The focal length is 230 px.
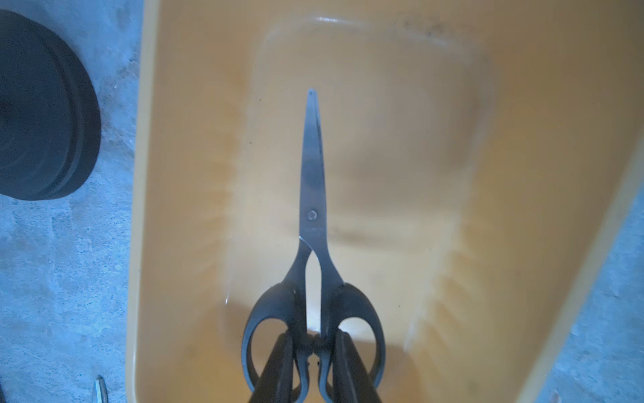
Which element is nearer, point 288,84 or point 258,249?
point 288,84

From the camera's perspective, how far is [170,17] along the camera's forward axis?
84 millimetres

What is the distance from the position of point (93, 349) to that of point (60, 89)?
194 mm

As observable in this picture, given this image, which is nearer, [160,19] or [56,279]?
[160,19]

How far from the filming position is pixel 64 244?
0.182m

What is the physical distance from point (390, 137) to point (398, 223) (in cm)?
4.9

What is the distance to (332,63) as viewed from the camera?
0.431ft

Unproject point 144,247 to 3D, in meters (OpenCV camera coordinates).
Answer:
(-0.074, 0.014, 0.100)

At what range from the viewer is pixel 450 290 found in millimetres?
144

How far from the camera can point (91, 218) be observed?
0.175m

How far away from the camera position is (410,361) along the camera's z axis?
157 mm

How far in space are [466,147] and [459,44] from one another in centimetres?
5.1

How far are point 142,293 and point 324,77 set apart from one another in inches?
5.56

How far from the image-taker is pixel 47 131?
0.475ft

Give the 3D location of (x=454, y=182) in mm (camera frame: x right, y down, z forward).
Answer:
(85, -17, 135)

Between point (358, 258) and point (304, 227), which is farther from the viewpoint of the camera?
point (358, 258)

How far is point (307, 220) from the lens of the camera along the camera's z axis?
86mm
